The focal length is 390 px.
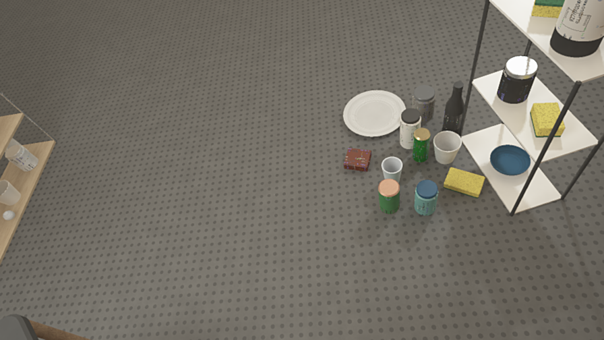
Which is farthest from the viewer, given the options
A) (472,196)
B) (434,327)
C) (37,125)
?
(37,125)

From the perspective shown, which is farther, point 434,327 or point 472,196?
point 472,196

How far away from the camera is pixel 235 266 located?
1.28 meters

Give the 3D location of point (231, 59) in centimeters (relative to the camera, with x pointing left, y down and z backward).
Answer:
(35.0, -54.8, -191.5)

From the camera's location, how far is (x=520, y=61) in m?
1.02

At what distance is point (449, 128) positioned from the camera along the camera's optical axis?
1357 mm

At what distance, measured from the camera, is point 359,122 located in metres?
1.51

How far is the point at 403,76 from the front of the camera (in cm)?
161.3

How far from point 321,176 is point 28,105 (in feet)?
5.54

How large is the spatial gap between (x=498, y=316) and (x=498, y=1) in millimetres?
810

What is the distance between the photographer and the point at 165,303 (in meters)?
1.25

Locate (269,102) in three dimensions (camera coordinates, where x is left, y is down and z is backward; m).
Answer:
(0.143, -0.297, -1.689)

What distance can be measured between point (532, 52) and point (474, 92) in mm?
312

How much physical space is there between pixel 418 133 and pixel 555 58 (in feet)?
1.66

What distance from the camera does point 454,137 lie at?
4.277 ft

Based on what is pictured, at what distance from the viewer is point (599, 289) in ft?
3.37

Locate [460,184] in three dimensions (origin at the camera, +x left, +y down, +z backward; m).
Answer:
(-0.513, 0.047, -1.251)

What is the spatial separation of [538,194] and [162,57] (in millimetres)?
1834

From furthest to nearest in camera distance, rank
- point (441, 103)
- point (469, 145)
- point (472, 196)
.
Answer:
point (441, 103)
point (469, 145)
point (472, 196)

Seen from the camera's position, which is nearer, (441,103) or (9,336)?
(9,336)

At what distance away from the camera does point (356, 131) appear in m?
1.47

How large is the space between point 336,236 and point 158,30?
5.492 ft
